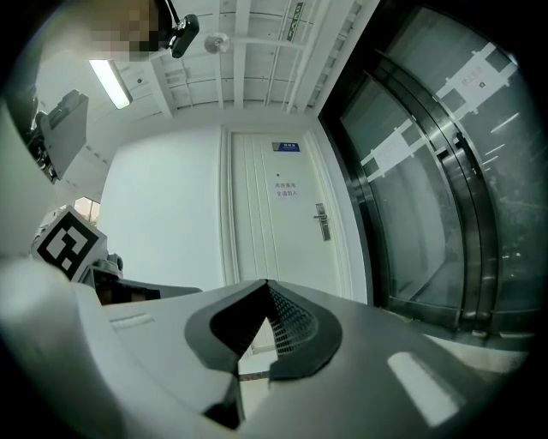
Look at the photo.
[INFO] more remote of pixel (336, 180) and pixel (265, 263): Pixel (336, 180)
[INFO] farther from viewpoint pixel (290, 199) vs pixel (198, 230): Pixel (290, 199)
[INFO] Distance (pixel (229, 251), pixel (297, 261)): 54 cm
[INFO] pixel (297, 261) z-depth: 100 cm
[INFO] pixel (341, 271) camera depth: 99 cm
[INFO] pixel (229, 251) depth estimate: 89 cm
